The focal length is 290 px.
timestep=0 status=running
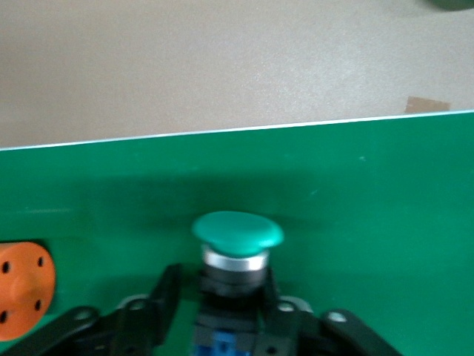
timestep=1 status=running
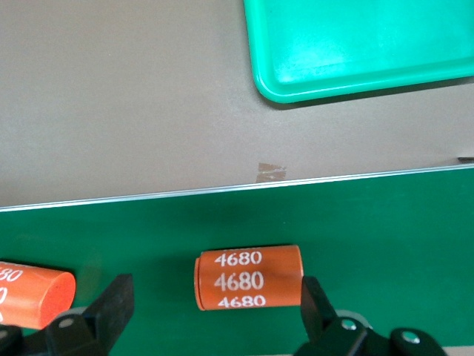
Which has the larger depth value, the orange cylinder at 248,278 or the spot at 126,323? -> the orange cylinder at 248,278
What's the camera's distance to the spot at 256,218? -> 9.4 inches
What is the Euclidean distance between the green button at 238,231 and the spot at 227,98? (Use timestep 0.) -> 4.4 inches
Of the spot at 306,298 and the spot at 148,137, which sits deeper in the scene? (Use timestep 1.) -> the spot at 148,137
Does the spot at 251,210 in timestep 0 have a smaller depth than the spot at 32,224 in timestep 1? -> yes
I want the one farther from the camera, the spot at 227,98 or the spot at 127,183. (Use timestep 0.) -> the spot at 227,98
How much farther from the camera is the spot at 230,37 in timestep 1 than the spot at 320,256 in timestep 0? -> 5.8 inches
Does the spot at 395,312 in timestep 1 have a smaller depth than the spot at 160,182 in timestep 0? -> no
